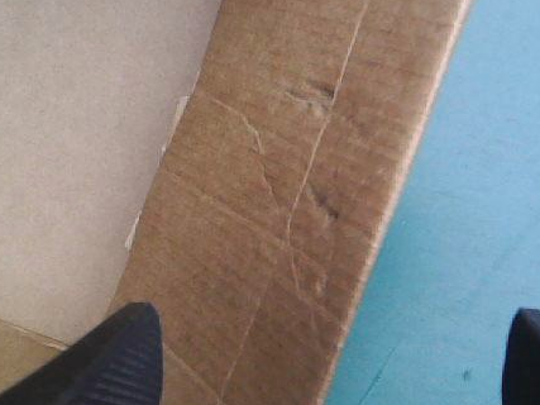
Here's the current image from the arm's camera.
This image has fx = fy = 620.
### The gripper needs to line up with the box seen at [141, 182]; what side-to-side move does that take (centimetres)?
left 7.8 centimetres

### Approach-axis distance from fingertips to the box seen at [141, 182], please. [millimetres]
138 millimetres

